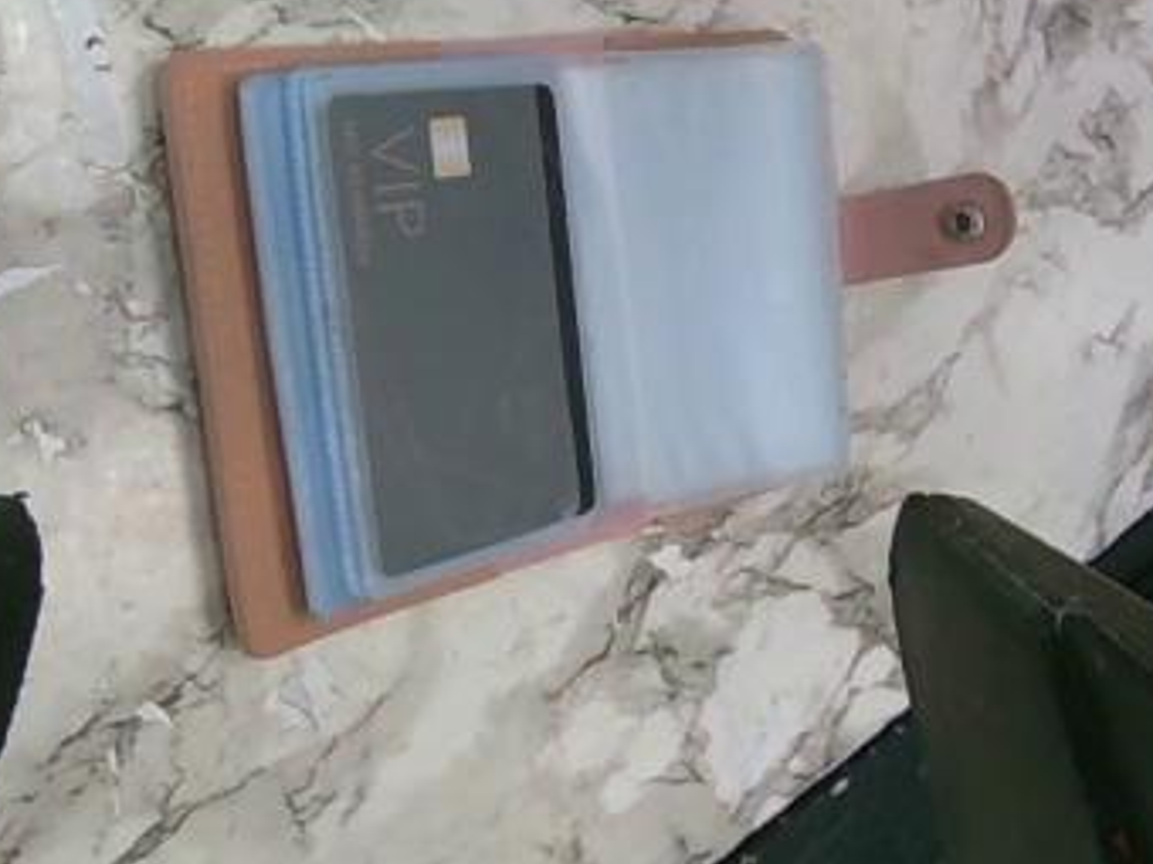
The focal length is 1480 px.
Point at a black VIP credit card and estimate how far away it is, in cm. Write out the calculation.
Position in the image: (445, 164)
Edges: (437, 94), (483, 545)
Size in pixels = √((483 − 437)² + (545 − 94)²) = 453 px
True size ≈ 8.5 cm
Distance = focal length × true size / size in pixels = 1480 × 8.5 / 453 = 27.8 cm
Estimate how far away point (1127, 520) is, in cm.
45.8
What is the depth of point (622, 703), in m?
0.319
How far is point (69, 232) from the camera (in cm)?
23.7
